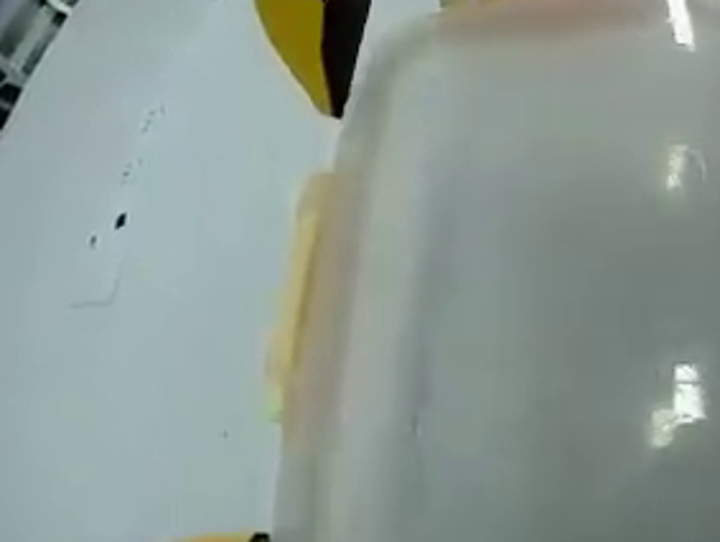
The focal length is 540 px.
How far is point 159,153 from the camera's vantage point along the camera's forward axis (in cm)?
34.2

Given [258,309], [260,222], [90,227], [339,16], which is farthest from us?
[90,227]

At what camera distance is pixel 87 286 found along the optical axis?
337 mm

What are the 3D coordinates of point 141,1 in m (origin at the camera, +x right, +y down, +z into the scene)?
(-0.283, -0.304, 0.544)

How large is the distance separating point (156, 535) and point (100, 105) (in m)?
0.39

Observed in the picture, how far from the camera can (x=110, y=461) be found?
265 mm

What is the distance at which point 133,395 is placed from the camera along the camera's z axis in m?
0.27

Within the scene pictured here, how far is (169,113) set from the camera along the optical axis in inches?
14.11

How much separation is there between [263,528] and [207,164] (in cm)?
19.6

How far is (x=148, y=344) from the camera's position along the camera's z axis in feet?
0.90

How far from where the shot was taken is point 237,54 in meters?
0.34

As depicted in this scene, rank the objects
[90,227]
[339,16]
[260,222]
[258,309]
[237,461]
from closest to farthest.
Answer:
[339,16] < [237,461] < [258,309] < [260,222] < [90,227]

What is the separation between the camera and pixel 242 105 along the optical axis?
306 millimetres

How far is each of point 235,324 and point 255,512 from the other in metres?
0.08

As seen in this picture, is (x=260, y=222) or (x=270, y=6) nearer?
(x=270, y=6)

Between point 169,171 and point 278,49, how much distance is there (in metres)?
0.22

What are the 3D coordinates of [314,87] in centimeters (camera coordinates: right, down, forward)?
(-1.4, -4.8, 13.9)

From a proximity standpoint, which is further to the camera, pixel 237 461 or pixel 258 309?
pixel 258 309

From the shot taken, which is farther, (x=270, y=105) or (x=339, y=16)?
(x=270, y=105)

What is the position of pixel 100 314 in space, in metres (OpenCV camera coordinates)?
(-0.168, 0.024, 0.314)

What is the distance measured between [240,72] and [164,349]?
0.569 feet

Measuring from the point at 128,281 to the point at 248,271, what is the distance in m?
0.11

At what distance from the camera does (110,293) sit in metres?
0.31
